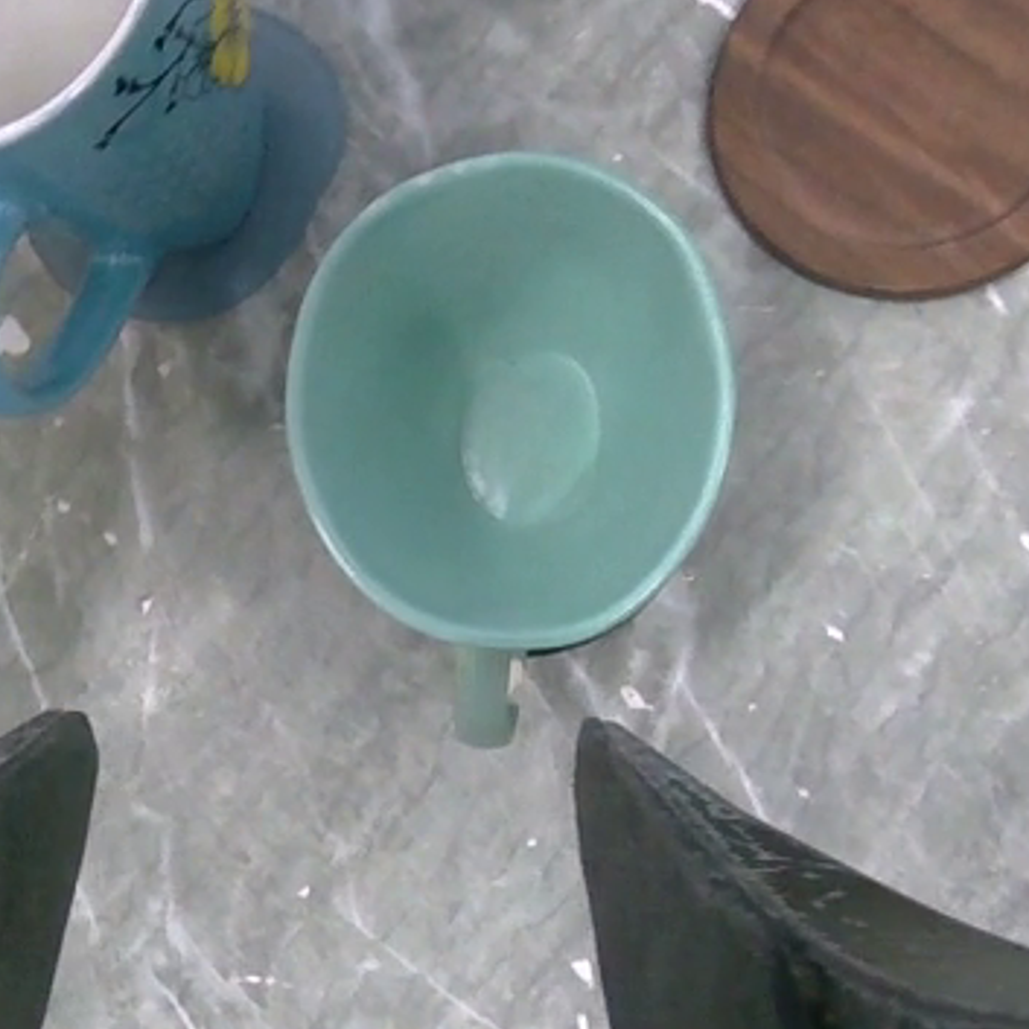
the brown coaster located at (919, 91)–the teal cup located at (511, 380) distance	0.11 m
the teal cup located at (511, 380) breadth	0.09 m
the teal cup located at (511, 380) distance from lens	0.27 m
